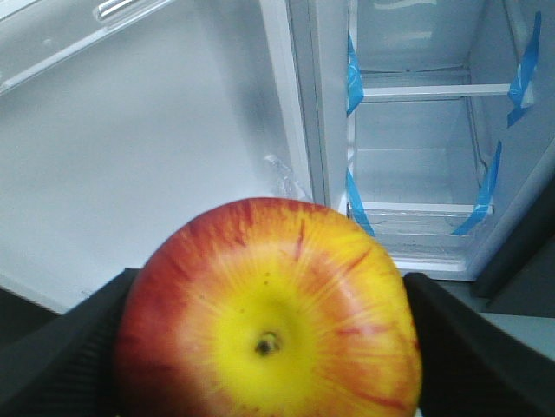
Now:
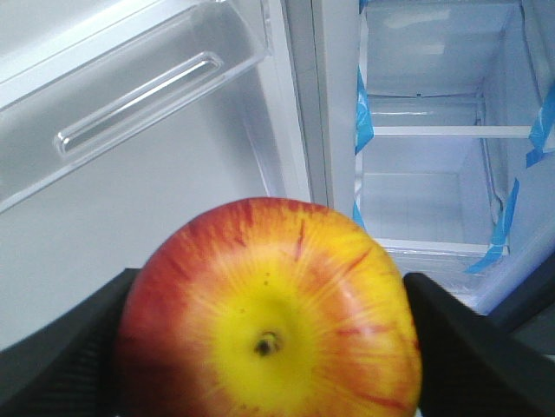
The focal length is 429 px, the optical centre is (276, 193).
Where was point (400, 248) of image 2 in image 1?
[391, 210]
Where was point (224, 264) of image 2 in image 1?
moved
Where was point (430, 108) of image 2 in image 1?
[419, 81]
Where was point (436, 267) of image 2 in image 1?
[426, 229]
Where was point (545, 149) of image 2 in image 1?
[523, 104]
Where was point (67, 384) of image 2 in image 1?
on the gripper
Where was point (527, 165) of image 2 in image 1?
[508, 125]
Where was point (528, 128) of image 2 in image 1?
[507, 85]
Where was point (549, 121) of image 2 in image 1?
[526, 77]
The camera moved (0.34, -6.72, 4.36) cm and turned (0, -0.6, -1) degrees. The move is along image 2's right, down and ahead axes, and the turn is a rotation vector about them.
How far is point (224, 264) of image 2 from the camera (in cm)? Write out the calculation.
Same point in image 1: it moved, so can't triangulate
Depth by eye ≈ 9.1 cm
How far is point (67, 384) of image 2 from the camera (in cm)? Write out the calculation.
Same point in image 1: it moves with the camera, so can't triangulate
Depth by eye ≈ 7.6 cm
